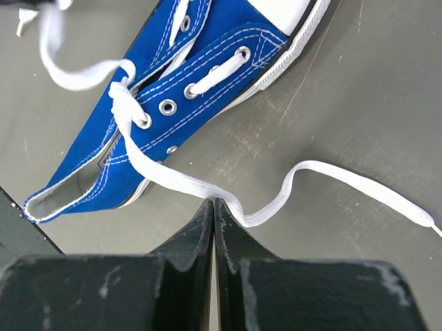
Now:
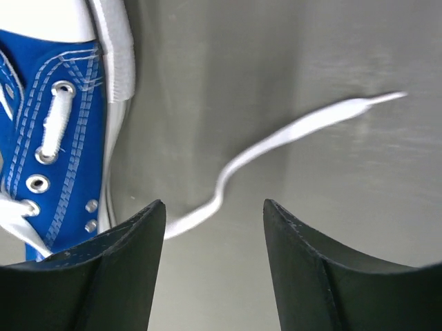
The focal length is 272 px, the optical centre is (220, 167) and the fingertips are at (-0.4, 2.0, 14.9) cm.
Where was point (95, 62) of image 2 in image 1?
[276, 51]
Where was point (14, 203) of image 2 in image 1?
[139, 107]
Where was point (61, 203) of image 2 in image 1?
[165, 133]
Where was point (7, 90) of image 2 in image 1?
[186, 22]
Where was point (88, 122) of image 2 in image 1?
[232, 87]
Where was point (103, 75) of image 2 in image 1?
[270, 63]
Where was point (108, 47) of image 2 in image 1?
[291, 47]
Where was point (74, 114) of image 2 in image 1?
[233, 76]
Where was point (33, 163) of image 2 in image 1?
[179, 91]
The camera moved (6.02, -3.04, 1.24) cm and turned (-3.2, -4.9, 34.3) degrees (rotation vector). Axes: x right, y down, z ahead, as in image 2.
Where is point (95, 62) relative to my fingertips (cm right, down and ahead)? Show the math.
Same point in image 1: (276, 51)
Lens distortion: small
Without the rotation = (276, 51) rotated by (3.2, 4.9, -34.3) degrees = (218, 13)
Shift in x = 218 - 95 = 123 px
Pixels from centre = 218 - 220 = -2 px
Depth = (focal length · move right - pixels from centre · move ahead) / shift = (272 · 6.02 - (-2) · 1.24) / 123 = (1637.44 - (-2.48)) / 123 = 1639.92 / 123 = 13.3 cm
Right of the camera = (x - centre x) · depth / focal length = (95 - 220) · 13.3 / 272 = -6.1 cm
Down from the camera = (y - centre y) · depth / focal length = (62 - 167) · 13.3 / 272 = -5.1 cm
Offset = (right, down, depth) - fingertips = (-6.1, -5.1, 13.3) - (-0.4, 2.0, 14.9) = (-5.7, -7.1, -1.6) cm
Would closing now pinch that exact spot? no
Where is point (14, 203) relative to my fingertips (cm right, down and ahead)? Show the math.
Same point in image 1: (139, 107)
Lens distortion: small
Without the rotation = (139, 107) rotated by (3.2, 4.9, -34.3) degrees = (138, 142)
Shift in x = 138 - 14 = 124 px
Pixels from centre = 138 - 220 = -82 px
Depth = (focal length · move right - pixels from centre · move ahead) / shift = (272 · 6.02 - (-82) · 1.24) / 124 = (1637.44 - (-101.68)) / 124 = 1739.12 / 124 = 14.0 cm
Right of the camera ≈ -10.8 cm
Down from the camera ≈ 1.9 cm
Offset = (right, down, depth) - fingertips = (-10.8, 1.9, 14.0) - (-0.4, 2.0, 14.9) = (-10.4, -0.1, -0.9) cm
Would closing now pinch that exact spot? no
